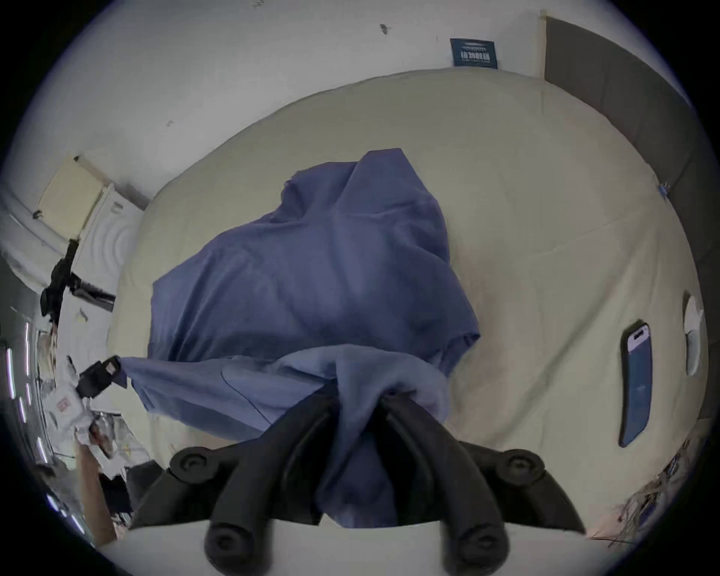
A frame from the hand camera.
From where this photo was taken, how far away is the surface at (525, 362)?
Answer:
It's roughly 0.154 meters from the lens.
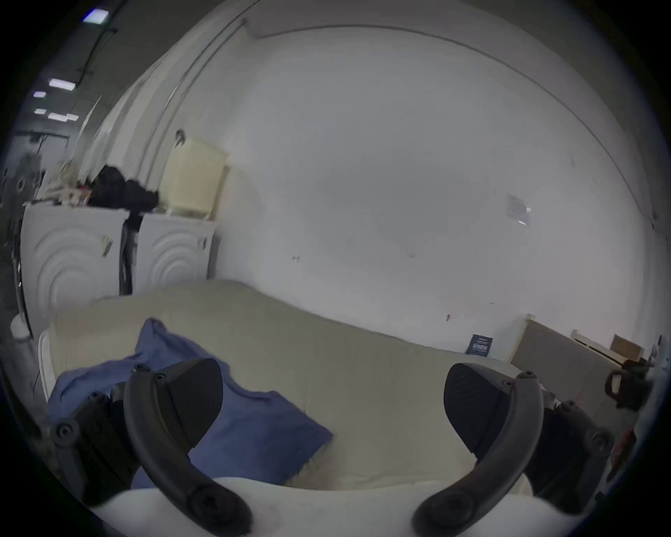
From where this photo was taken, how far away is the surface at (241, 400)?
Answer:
It's roughly 0.381 meters from the lens.
